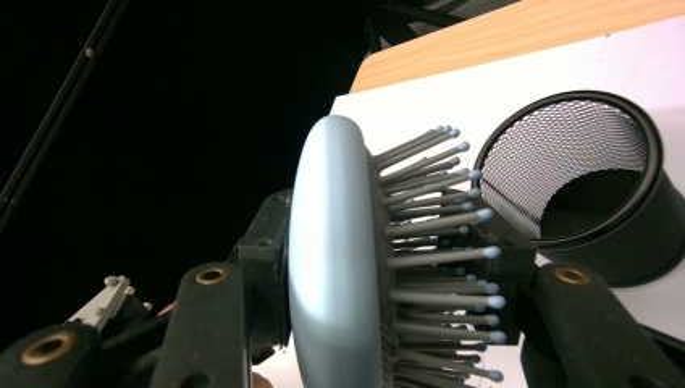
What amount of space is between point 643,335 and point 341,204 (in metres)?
0.05

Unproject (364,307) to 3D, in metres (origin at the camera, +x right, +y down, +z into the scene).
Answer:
(0.004, 0.021, 0.063)

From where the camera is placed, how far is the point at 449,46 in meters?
0.47

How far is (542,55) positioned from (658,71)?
0.323ft

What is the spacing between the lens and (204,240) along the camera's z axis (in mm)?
1152

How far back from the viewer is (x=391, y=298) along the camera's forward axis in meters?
0.07

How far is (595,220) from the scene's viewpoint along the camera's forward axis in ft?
0.79

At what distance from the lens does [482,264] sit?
0.08 metres

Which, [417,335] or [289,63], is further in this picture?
[289,63]

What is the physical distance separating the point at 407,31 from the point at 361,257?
1632mm

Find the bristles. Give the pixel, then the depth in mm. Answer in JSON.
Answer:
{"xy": [440, 267], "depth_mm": 83}

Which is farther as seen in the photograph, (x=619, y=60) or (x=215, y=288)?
(x=619, y=60)

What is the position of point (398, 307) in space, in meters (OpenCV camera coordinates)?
(0.012, 0.025, 0.077)

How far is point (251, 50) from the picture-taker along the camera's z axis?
1205 mm

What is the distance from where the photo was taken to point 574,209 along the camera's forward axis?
0.825 feet

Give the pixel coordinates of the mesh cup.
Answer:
(582, 177)

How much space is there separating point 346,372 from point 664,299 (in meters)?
0.24

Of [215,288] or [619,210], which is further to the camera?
[619,210]

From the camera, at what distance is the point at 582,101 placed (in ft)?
0.61
